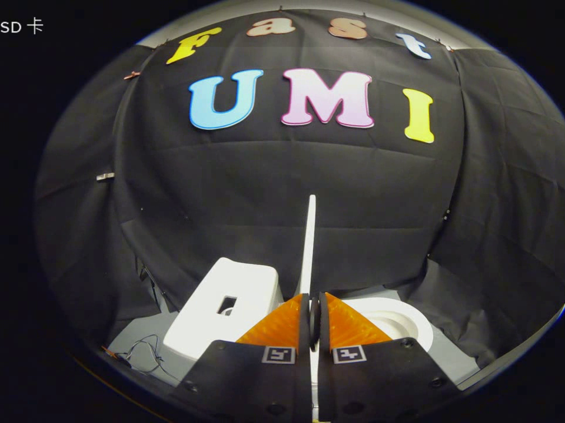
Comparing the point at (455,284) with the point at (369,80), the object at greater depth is the point at (455,284).
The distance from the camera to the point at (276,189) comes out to 0.81m.
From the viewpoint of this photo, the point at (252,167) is 0.78m away.
